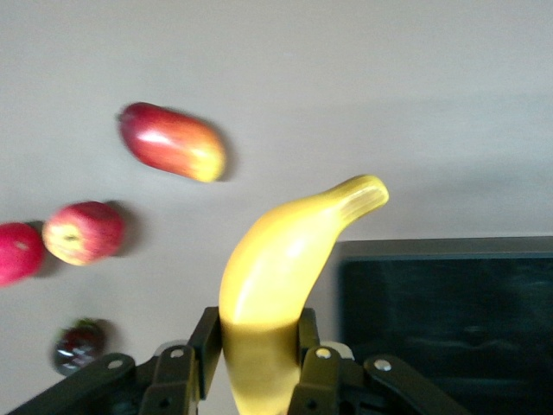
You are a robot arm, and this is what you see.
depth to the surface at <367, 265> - 38.2 centimeters.
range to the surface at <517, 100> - 34.2 centimeters.
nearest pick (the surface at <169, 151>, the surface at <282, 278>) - The surface at <282, 278>.
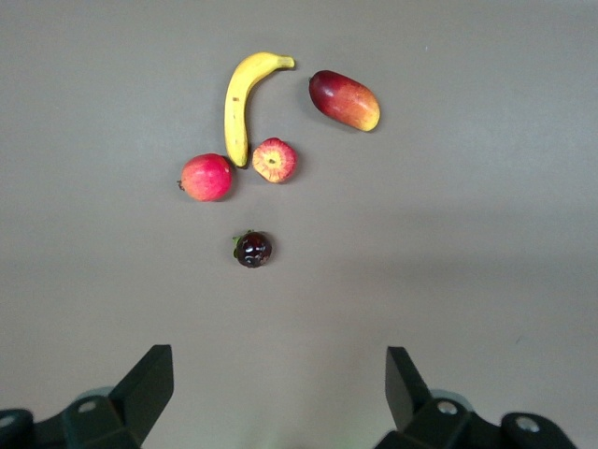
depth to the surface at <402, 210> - 61.8 centimeters.
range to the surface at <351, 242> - 63.2 centimeters.
